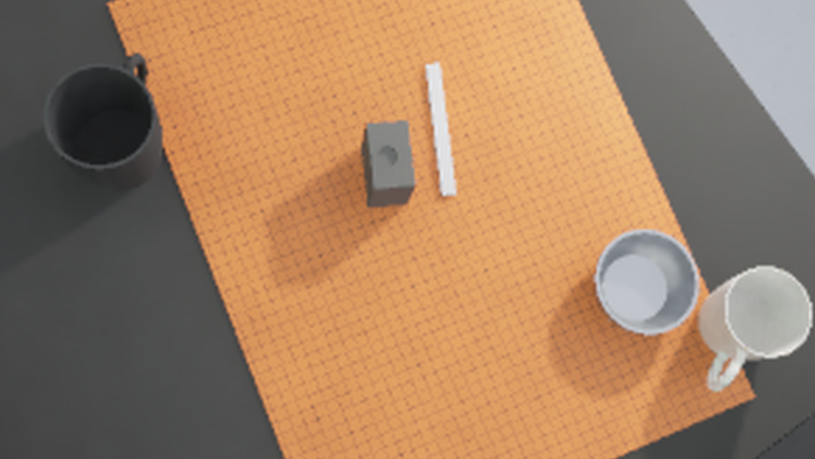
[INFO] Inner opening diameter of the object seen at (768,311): 8 cm
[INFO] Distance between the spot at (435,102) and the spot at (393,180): 13 cm
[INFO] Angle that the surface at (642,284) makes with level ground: 0°
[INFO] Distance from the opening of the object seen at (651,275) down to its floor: 4 cm
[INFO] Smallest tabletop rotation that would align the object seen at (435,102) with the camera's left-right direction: 83°
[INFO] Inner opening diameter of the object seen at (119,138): 9 cm
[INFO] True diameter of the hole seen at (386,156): 2 cm
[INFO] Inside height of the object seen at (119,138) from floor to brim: 10 cm
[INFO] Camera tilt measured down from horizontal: 76°
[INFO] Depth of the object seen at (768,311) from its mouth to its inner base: 7 cm
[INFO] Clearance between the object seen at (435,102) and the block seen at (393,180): 3 cm
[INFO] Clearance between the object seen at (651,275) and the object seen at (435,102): 15 cm
